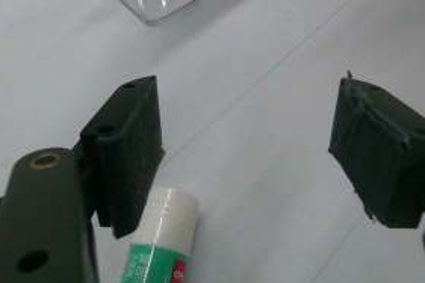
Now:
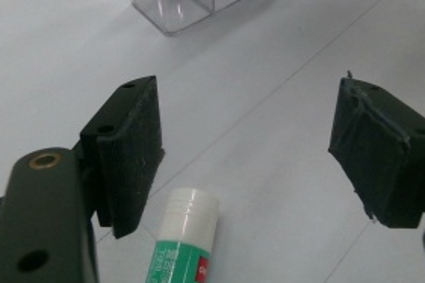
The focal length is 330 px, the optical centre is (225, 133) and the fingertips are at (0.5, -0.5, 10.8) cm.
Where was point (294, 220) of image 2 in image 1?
[280, 217]
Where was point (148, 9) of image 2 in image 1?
out of view
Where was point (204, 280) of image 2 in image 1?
out of view
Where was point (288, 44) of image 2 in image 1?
[275, 29]
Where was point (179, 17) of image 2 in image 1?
[161, 5]
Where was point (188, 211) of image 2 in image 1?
[164, 213]
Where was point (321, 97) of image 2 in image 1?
[310, 85]
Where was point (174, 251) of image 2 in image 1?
[148, 256]
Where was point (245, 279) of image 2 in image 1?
[227, 281]
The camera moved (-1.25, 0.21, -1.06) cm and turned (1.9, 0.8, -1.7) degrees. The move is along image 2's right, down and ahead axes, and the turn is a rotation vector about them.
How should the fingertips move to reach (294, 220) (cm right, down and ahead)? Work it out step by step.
Match in image 1: (280, 217)
Lens distortion: small
With the camera's turn undone = (280, 217) rotated by (-1.9, -0.8, 1.7) degrees = (273, 230)
Disparity in x = 273 − 294 = -21 px
Pixels from centre = 273 − 225 = 48 px
Depth = (focal length × move right − pixels from centre × move ahead) ÷ disparity = (330 × (-1.25) − 48 × (-1.06)) ÷ (-21) = (-412.5 − (-50.88)) ÷ (-21) = -361.62 ÷ (-21) = 17.2 cm
Right of the camera = (x − centre x) × depth ÷ focal length = (294 − 225) × 17.2 ÷ 330 = 3.6 cm
Down from the camera = (y − centre y) × depth ÷ focal length = (220 − 133) × 17.2 ÷ 330 = 4.5 cm
From the fingertips = (right, down, depth) − fingertips = (3.6, 4.5, 17.2) − (0.5, -0.5, 10.8) = (3.1, 5.0, 6.4) cm
Between the fingers? no
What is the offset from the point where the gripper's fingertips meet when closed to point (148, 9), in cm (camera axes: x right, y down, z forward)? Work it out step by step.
Match in image 1: out of view, so can't triangulate
Depth by eye ≈ 25.5 cm
Right of the camera = (x − centre x) × depth ÷ focal length = (148 − 225) × 25.5 ÷ 330 = -6.0 cm
Down from the camera = (y − centre y) × depth ÷ focal length = (9 − 133) × 25.5 ÷ 330 = -9.6 cm
From the fingertips = (right, down, depth) − fingertips = (-6.0, -9.6, 25.5) − (0.5, -0.5, 10.8) = (-6.5, -9.1, 14.7) cm
Between the fingers? no
